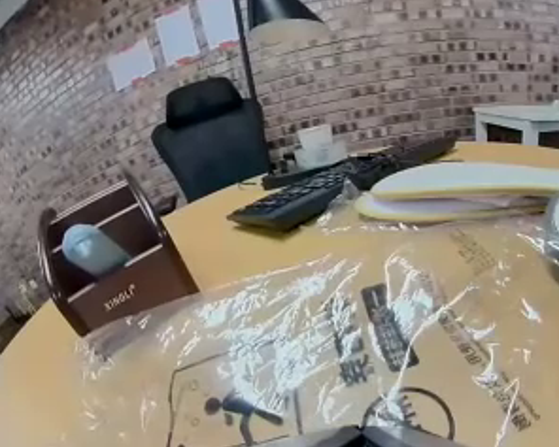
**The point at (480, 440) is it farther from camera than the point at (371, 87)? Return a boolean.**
False

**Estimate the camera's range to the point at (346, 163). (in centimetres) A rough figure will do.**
45

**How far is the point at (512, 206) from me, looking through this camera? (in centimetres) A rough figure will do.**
21

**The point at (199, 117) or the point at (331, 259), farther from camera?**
point at (199, 117)

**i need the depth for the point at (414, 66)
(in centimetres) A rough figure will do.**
140

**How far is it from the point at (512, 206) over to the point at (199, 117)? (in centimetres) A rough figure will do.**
136

